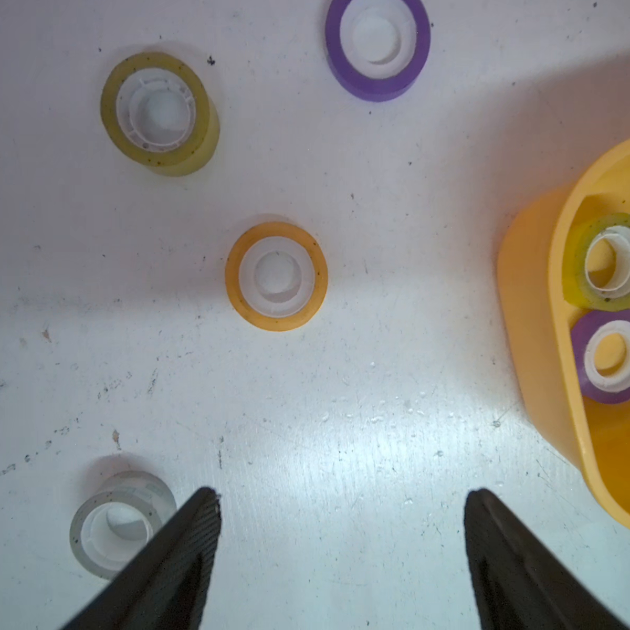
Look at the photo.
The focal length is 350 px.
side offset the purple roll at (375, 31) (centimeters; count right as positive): +2
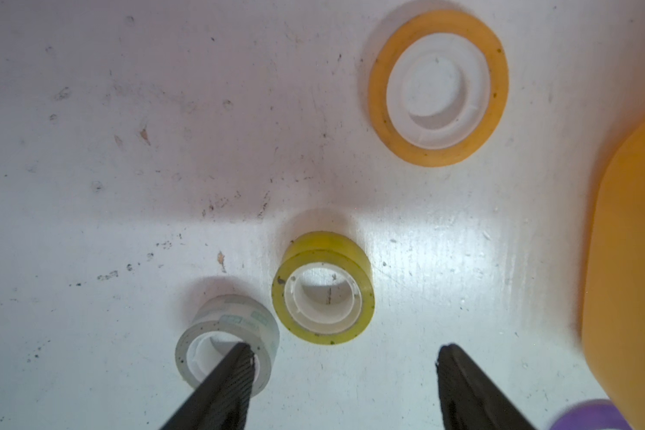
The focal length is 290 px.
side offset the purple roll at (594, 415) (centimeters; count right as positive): +14
